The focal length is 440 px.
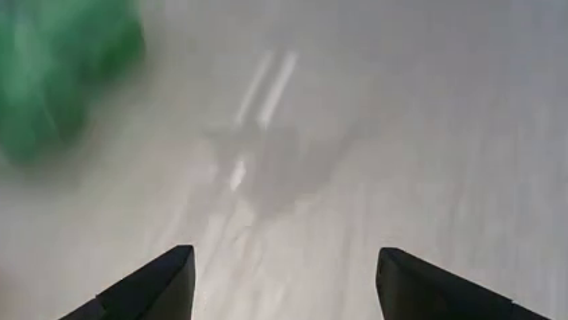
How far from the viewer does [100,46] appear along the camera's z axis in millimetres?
332

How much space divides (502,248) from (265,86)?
0.693 ft

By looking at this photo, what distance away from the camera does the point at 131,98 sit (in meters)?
0.354

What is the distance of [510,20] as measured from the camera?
1.474ft

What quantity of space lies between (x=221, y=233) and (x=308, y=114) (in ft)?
0.415

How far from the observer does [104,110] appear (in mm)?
343

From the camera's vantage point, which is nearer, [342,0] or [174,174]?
[174,174]

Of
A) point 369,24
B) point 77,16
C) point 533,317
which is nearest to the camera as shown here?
point 533,317

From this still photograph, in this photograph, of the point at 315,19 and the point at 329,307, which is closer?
the point at 329,307

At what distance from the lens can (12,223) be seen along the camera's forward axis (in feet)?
0.889

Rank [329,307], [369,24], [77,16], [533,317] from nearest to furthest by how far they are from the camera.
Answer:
[533,317] < [329,307] < [77,16] < [369,24]

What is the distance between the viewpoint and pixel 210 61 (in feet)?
1.275

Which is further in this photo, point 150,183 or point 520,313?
point 150,183

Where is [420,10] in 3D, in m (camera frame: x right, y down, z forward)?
(0.131, -0.145, 0.452)

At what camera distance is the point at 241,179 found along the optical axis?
1.019ft

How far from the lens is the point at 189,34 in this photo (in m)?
0.409

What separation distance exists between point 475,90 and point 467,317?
1.148 feet

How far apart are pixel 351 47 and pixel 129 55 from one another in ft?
0.648

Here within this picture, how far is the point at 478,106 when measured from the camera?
375 millimetres

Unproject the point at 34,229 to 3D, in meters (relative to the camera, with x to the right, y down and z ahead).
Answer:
(-0.166, 0.046, 0.270)

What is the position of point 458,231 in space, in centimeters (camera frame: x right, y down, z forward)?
(11.4, 4.8, 29.8)

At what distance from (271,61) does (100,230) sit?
0.209 meters

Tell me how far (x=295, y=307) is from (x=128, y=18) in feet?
0.856
